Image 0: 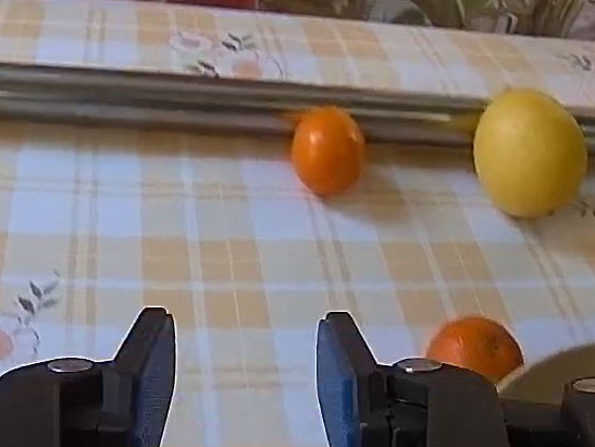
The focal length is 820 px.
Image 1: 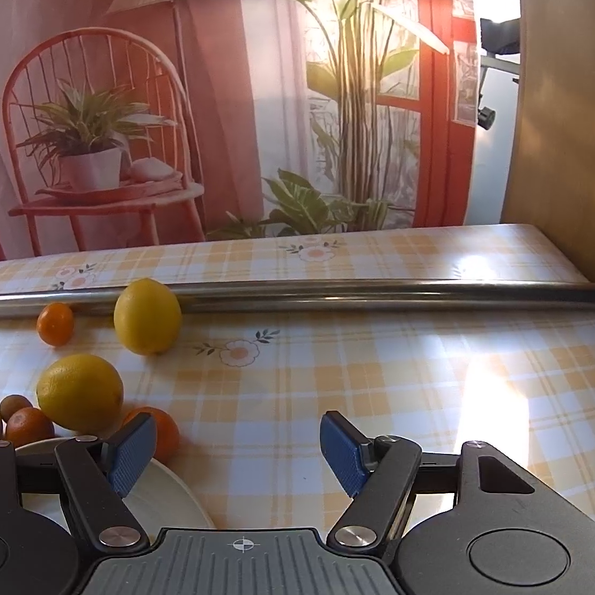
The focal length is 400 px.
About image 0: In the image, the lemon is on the right.
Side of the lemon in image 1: left.
